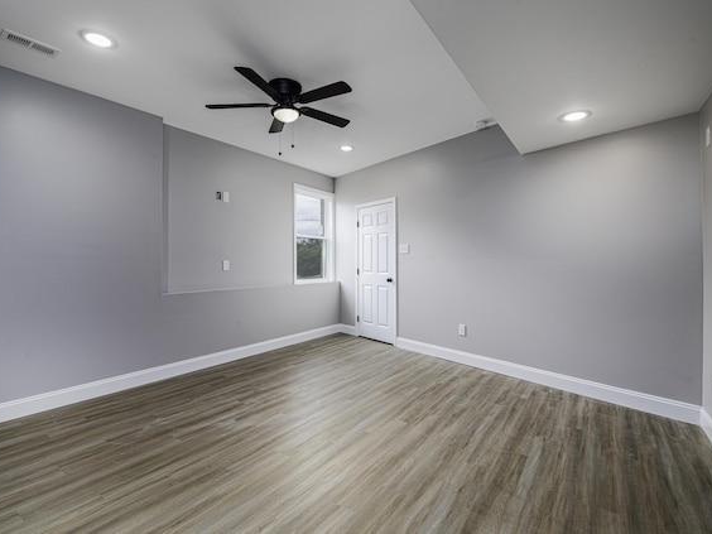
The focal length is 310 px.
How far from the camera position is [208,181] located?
398 centimetres

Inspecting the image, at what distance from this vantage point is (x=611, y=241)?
2.75m

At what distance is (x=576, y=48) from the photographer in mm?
1736

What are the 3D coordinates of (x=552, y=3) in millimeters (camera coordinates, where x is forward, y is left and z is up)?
(1443, -936, 1255)

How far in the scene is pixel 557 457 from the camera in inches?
78.0

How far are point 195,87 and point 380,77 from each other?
5.45 feet

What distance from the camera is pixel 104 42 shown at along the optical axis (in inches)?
88.7

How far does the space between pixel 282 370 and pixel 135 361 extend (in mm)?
1470

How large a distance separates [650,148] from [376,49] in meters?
2.46

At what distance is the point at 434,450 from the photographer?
2.09 m

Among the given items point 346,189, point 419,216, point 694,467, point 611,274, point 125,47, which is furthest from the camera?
point 346,189

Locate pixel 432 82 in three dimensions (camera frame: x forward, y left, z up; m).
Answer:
(2.63, -0.66, 1.58)

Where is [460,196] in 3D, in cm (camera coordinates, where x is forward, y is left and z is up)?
(384, -131, 89)

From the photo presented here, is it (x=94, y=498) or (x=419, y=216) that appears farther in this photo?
(x=419, y=216)

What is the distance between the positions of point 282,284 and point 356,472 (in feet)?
10.7

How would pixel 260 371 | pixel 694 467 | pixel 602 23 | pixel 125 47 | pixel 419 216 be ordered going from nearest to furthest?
pixel 602 23 → pixel 694 467 → pixel 125 47 → pixel 260 371 → pixel 419 216

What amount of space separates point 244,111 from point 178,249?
1.77m

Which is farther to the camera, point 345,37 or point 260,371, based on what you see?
point 260,371

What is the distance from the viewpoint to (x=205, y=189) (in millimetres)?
3946

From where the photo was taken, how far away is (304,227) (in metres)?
5.20

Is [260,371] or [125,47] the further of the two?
[260,371]

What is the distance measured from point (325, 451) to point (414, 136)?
11.3 ft

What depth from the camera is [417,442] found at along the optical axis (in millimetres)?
2179
